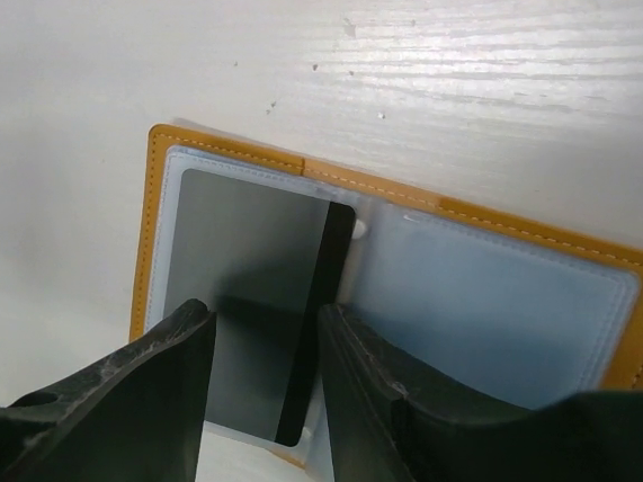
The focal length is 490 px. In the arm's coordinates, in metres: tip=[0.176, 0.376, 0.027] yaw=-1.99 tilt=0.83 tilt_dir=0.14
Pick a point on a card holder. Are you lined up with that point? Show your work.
Card holder: pixel (545, 311)
Going straight down, the gripper lands at: (278, 309)
Gap right in the picture: about 0.074 m
Gap up in the picture: about 0.011 m
Picture right, in the arm's axes = (cos(yaw), sin(yaw)) = (cos(-1.99), sin(-1.99)) = (-0.407, -0.913)
Picture up, in the arm's axes = (-sin(yaw), cos(yaw)) = (0.913, -0.407)
Move = gap right * picture right + gap up * picture up = 0.074 * (-0.407, -0.913) + 0.011 * (0.913, -0.407) = (-0.020, -0.072) m
Target = tip + move = (0.176, 0.376) + (-0.020, -0.072) = (0.156, 0.304) m
Distance to move = sqrt((-0.020)^2 + (-0.072)^2) = 0.075 m
Lined up (within 0.02 m)? 0.075 >= 0.02, so no
